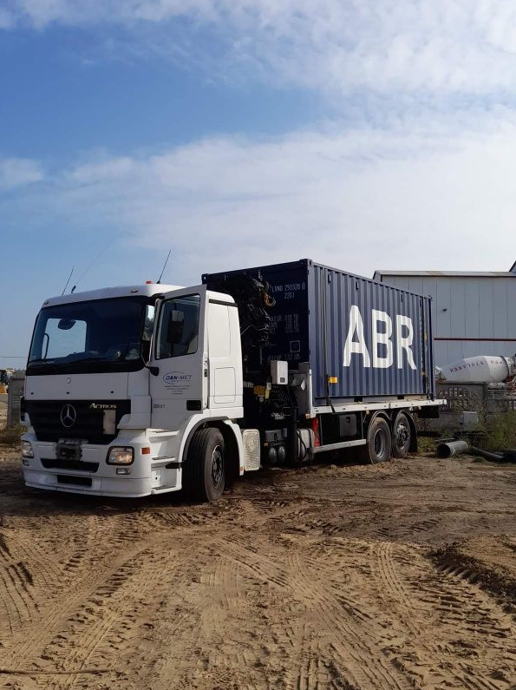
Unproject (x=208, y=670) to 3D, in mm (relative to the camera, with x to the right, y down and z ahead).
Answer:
(-272, 1795, 3768)

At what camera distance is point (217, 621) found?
455 centimetres

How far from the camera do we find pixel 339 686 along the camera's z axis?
140 inches

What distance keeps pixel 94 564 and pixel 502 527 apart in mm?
4411

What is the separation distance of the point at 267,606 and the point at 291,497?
16.1ft

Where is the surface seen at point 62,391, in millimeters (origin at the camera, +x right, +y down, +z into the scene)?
(-2479, 594, 8680)

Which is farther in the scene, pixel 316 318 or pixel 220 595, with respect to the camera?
pixel 316 318

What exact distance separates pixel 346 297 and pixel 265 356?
211 cm

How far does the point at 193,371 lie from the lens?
8.61 m

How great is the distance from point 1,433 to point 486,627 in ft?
53.3

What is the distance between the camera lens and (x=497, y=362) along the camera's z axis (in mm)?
26942

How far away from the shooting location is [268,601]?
495cm

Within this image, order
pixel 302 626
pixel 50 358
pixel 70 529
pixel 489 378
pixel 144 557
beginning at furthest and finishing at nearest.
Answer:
pixel 489 378, pixel 50 358, pixel 70 529, pixel 144 557, pixel 302 626

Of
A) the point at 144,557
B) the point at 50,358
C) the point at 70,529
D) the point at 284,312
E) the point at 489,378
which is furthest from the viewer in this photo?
the point at 489,378

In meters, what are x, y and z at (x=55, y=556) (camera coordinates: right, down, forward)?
(-1.90, 1.98, 6.42)

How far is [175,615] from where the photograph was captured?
4.69 meters

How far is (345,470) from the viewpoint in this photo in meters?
12.4

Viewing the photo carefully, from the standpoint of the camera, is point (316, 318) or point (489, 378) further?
point (489, 378)

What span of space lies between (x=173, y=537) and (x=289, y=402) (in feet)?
13.4

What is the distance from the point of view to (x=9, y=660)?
13.0 feet

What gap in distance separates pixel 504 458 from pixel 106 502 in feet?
27.5

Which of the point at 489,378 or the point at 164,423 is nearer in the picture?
the point at 164,423

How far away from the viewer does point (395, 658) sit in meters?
3.87
